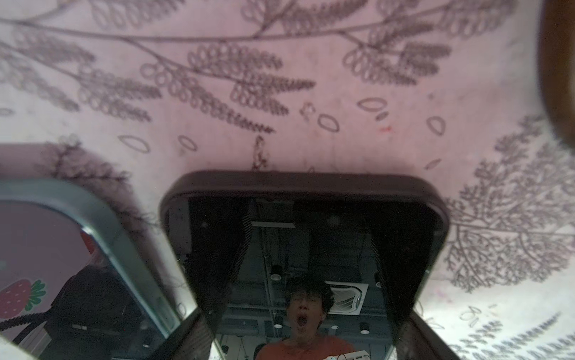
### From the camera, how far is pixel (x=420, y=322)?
Approx. 3 inches.

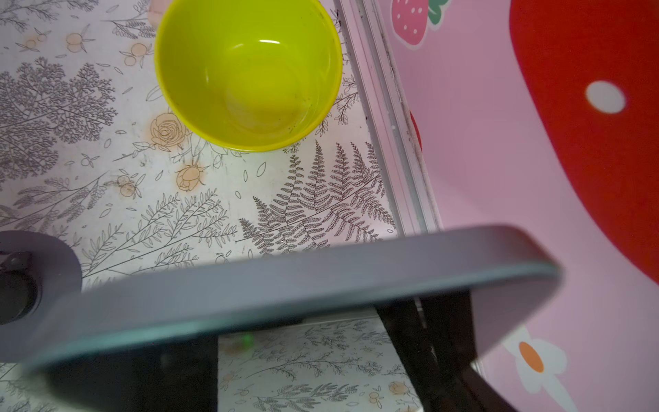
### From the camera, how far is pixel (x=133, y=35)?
Approx. 7 inches.

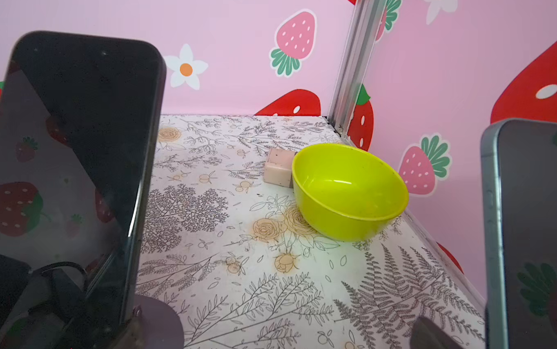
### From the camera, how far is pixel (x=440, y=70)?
Approx. 13 inches.

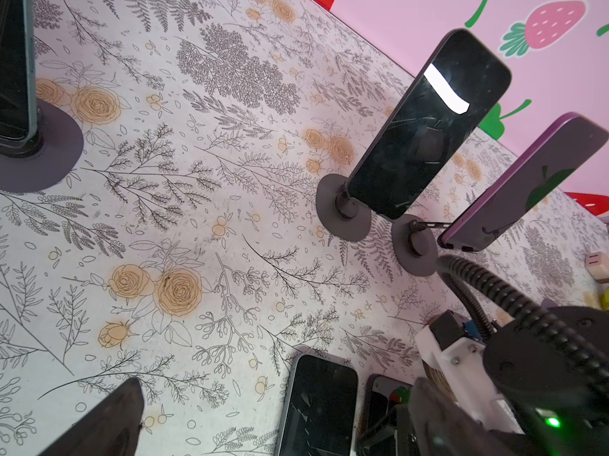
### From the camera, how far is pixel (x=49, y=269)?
Approx. 7 inches.

